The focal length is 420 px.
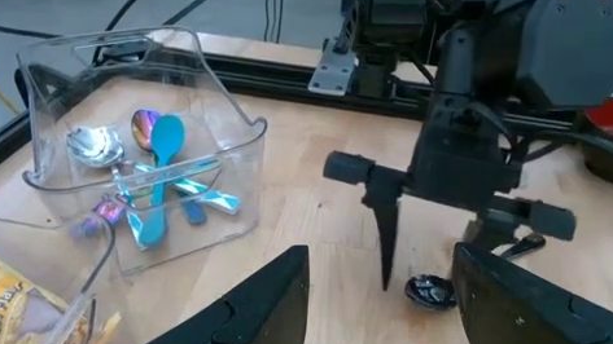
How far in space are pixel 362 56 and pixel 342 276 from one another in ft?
0.99

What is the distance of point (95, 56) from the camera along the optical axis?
57.9 cm

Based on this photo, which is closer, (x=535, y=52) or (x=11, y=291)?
(x=535, y=52)

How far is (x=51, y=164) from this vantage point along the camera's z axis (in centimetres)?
36.7

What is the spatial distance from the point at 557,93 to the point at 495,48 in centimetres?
4.7

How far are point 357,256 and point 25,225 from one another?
24.7cm

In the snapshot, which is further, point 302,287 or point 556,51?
point 556,51

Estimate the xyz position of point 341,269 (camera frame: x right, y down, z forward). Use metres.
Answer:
(0.030, 0.083, 0.354)

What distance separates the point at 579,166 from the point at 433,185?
333mm

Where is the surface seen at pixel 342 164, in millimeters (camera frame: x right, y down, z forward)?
(27, -5, 301)

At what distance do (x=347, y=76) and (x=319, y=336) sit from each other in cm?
37.0

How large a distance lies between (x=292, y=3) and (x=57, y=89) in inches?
115.63

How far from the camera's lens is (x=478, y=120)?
0.823 feet

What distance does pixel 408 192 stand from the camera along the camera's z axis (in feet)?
0.89

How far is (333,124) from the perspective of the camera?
1.733 feet

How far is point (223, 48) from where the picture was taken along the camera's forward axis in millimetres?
681

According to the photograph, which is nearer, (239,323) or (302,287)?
(239,323)

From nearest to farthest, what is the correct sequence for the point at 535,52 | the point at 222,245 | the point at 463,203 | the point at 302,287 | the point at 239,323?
the point at 239,323 → the point at 302,287 → the point at 535,52 → the point at 463,203 → the point at 222,245

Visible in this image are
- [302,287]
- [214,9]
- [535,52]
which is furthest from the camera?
[214,9]

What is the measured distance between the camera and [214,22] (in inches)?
117.89

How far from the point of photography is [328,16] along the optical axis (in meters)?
3.02

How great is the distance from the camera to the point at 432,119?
0.852 ft

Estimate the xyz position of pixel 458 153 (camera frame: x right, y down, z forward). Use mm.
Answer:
(91, -11, 247)
